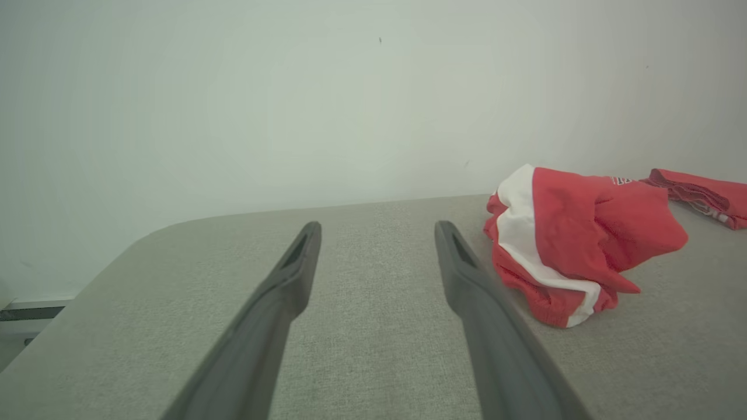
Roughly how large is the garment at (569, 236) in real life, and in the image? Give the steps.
True size ≈ 15.9 cm
Edge pixels: (496, 271), (667, 190)
Apparent size = √((667 - 496)² + (271 - 190)²) = 189 px
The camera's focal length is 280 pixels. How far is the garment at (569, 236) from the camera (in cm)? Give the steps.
Distance from the camera = focal length · true size / apparent size = 280 · 15.9 / 189 = 23.6 cm
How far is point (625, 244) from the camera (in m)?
0.214
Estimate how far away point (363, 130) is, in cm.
55.9
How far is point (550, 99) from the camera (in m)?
0.566
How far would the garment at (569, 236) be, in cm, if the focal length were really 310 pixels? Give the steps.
Distance from the camera = focal length · true size / apparent size = 310 · 15.9 / 189 = 26.1 cm
